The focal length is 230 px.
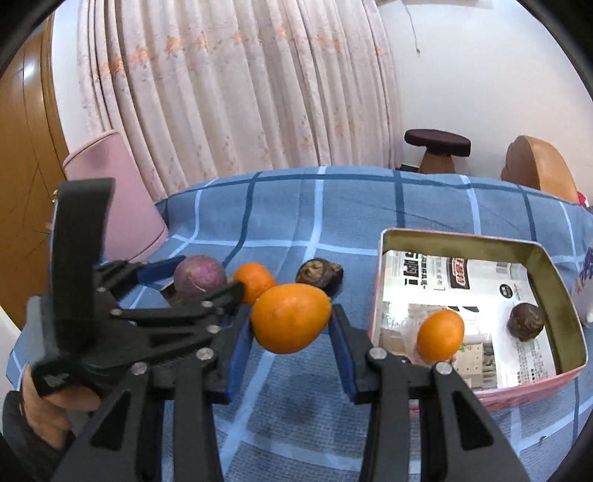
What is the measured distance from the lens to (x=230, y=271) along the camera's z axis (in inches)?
10.41

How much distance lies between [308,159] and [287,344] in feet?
4.437

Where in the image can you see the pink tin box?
[555,274]

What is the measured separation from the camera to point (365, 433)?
107 millimetres

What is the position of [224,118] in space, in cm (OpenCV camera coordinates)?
(-31.9, -66.2, 93.8)

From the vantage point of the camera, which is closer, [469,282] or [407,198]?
[469,282]

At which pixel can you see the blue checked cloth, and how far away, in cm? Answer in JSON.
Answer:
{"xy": [296, 211], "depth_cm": 29.9}

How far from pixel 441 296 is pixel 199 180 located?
1063 mm

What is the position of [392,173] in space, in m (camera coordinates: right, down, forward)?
(0.137, -0.107, 0.267)

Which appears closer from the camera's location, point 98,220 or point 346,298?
point 98,220

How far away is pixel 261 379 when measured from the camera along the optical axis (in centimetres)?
15.3

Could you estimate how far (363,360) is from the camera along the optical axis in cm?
7.5

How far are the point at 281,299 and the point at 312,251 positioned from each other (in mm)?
158

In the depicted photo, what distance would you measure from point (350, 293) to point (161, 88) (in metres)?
1.087

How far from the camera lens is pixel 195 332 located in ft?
0.376

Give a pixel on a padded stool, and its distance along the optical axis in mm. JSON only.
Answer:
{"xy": [437, 143], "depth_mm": 1358}

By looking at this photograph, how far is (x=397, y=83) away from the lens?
5.431 feet

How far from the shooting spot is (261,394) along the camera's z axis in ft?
0.470

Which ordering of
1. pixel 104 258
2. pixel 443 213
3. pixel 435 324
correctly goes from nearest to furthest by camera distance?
pixel 435 324 → pixel 443 213 → pixel 104 258

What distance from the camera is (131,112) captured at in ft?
2.030
